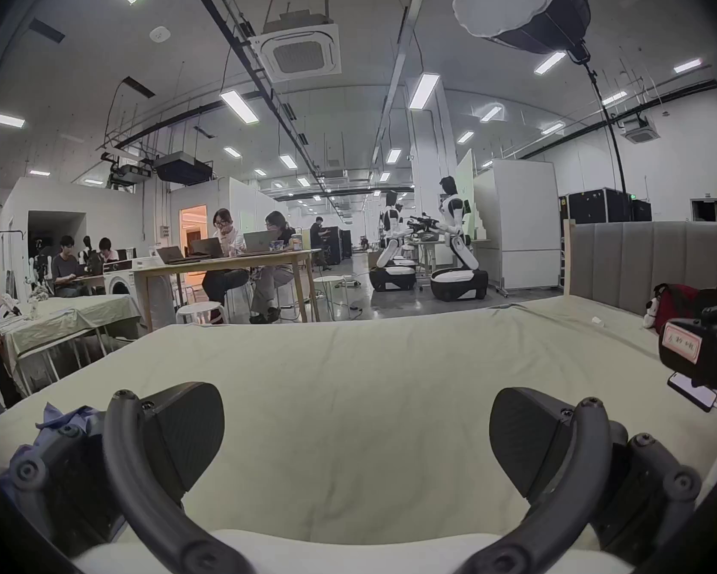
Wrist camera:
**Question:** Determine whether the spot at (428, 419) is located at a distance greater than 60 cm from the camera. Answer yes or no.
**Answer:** No

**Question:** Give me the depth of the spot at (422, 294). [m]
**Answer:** About 3.28 m

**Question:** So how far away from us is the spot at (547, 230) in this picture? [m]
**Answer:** About 2.54 m

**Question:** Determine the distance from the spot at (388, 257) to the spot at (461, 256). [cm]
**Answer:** About 120 cm

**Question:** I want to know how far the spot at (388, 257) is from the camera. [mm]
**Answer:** About 3696 mm

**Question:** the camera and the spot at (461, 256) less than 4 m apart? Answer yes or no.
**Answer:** Yes

